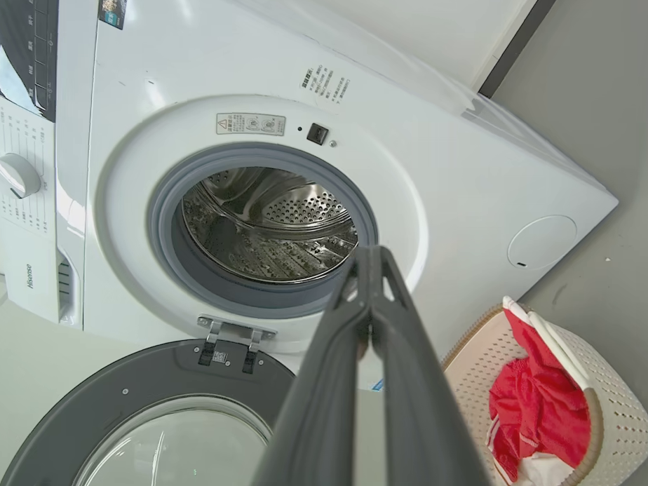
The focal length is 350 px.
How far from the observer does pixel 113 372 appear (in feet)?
1.85

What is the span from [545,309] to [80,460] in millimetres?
766

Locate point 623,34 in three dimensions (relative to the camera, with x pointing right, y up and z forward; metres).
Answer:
(0.570, 0.401, 0.578)

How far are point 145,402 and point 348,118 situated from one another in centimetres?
52.0

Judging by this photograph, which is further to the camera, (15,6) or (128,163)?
(128,163)

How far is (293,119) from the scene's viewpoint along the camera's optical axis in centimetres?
42.8

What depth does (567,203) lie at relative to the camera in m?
0.48

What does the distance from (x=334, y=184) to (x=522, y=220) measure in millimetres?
289

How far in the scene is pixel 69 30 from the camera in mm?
362

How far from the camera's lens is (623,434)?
33.6 cm

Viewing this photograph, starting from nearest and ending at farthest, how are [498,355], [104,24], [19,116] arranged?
[104,24] → [19,116] → [498,355]

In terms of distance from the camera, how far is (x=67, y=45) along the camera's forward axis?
37.1cm

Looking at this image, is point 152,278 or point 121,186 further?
point 152,278

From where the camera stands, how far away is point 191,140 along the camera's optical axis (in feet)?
1.48

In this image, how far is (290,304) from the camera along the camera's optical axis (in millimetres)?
666

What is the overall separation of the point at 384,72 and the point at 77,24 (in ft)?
1.04

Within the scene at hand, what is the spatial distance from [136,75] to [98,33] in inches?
1.89

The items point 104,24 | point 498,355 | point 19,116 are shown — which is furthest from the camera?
point 498,355

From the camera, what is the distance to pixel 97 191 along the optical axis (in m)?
0.49

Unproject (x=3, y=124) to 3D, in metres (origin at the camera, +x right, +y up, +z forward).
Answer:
(-0.384, 0.143, 0.442)

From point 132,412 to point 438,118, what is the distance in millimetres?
605

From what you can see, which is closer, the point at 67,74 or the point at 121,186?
the point at 67,74

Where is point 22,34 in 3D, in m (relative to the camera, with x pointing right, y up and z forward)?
(-0.311, 0.215, 0.372)
